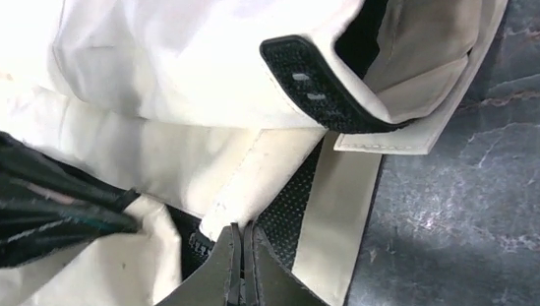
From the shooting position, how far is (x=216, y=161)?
21.2 cm

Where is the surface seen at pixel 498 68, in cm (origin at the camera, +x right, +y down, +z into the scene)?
(6.9, -2.5, 13.3)

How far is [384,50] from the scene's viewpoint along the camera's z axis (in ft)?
0.506

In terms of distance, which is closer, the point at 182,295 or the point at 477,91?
the point at 182,295

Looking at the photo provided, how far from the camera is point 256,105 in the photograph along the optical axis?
0.499 ft

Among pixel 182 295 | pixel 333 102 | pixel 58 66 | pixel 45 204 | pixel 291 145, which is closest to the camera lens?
pixel 182 295

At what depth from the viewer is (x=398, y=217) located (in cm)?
14.9

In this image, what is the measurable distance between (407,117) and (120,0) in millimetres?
203

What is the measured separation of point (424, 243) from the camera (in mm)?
141

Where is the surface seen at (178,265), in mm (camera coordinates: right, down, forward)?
(-48, 59, 219)

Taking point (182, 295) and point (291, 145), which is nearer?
point (182, 295)

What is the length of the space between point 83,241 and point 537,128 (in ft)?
0.716

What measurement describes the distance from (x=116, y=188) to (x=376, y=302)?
188 millimetres

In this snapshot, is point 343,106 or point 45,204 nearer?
point 343,106

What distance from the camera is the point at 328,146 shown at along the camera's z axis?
0.172 metres

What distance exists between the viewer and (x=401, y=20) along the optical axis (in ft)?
0.501

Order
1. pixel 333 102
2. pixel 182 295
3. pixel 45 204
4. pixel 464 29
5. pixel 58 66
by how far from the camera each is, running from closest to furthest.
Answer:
pixel 182 295 → pixel 333 102 → pixel 464 29 → pixel 45 204 → pixel 58 66

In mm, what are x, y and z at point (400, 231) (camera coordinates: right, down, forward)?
(45, 27, 148)

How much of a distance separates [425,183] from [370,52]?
5.0 centimetres

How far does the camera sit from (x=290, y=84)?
0.118 m

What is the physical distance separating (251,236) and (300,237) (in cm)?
4.7

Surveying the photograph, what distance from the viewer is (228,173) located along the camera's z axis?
20.4 cm

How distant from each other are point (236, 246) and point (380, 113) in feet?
0.180
